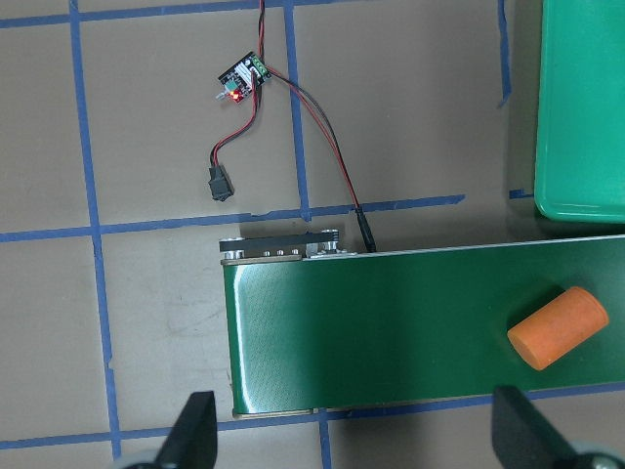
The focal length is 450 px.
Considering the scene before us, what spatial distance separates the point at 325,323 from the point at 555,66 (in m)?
0.39

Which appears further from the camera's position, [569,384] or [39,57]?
[39,57]

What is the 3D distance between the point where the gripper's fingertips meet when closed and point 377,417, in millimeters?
409

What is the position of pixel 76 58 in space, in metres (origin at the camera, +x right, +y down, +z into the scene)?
(-0.272, -0.199, 0.509)

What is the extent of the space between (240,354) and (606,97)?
0.50 metres

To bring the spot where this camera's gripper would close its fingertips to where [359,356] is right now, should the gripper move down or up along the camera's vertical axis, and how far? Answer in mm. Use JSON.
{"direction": "down", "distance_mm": 64}

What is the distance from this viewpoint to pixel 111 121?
51.3cm

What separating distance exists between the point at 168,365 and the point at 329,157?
0.31 metres

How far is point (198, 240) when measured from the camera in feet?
1.71

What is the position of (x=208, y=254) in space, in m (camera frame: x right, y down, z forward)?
(-0.125, 0.024, 0.522)

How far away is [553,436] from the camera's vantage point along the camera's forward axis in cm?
11.3

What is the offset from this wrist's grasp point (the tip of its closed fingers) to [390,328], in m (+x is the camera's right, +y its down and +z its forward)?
(0.062, 0.037, 0.293)

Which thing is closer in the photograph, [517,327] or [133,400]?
[517,327]

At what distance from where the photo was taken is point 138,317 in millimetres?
522

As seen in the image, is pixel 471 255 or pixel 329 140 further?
pixel 329 140

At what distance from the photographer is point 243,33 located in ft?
1.68

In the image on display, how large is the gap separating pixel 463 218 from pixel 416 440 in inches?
10.55

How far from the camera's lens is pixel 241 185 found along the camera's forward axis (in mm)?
520

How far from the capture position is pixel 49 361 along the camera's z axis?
0.52 metres

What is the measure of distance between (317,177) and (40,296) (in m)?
0.35

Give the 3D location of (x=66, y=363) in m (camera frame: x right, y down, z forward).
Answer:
(-0.290, 0.151, 0.522)

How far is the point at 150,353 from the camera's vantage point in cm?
52.4

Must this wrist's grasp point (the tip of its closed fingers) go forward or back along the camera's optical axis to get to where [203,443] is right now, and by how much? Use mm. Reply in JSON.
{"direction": "back", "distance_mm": 30}

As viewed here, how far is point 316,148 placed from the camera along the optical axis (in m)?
0.52

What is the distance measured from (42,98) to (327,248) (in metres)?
0.36
